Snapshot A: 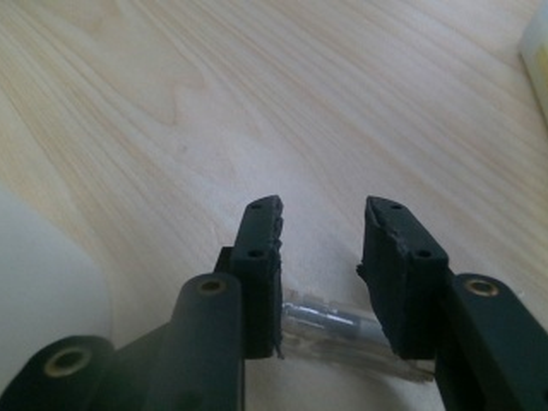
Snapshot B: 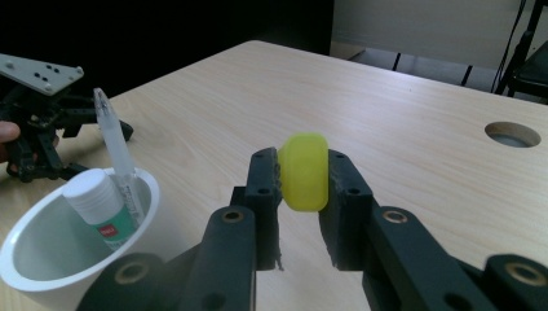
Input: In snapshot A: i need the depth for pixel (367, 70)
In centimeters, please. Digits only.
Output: 16.6
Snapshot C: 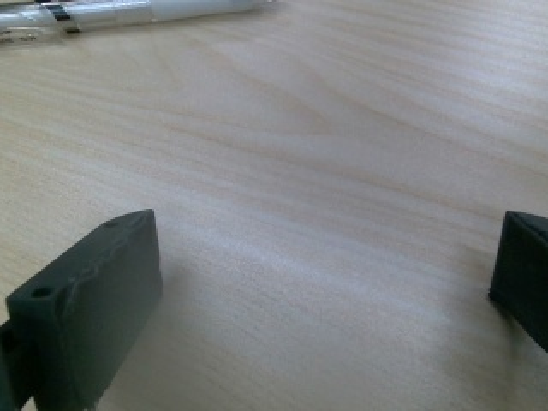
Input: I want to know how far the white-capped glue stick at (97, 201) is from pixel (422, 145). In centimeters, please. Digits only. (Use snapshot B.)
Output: 31.5
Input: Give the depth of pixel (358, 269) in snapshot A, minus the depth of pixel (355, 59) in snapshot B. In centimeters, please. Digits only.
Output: -190.8
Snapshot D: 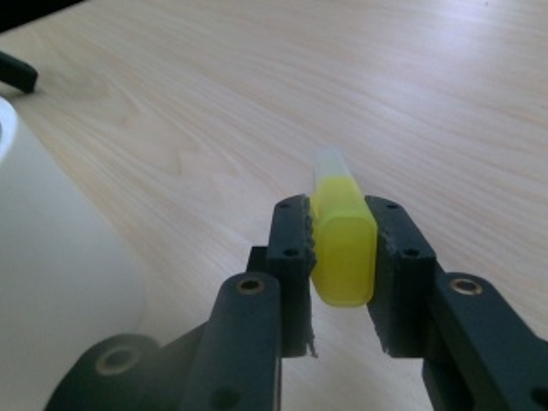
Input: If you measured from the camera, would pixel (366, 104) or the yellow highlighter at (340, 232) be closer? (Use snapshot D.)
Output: yellow highlighter at (340, 232)
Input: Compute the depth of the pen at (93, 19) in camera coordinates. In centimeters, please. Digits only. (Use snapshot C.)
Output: 14.5
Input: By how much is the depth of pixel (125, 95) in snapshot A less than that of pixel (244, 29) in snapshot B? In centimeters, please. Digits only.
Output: 91.3
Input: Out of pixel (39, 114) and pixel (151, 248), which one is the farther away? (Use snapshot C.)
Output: pixel (39, 114)
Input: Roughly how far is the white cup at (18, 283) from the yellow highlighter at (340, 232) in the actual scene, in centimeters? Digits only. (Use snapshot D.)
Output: 9.7
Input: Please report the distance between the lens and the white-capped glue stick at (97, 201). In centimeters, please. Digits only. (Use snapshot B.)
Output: 16.7
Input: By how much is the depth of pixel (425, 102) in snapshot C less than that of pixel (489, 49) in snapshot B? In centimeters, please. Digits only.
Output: 111.4
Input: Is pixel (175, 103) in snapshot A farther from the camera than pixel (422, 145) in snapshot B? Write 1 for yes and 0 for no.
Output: 0
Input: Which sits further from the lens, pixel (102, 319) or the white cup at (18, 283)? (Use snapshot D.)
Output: pixel (102, 319)
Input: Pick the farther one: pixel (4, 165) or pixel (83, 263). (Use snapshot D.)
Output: pixel (83, 263)
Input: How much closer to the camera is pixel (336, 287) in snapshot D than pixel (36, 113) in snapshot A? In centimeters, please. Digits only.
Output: 7.9
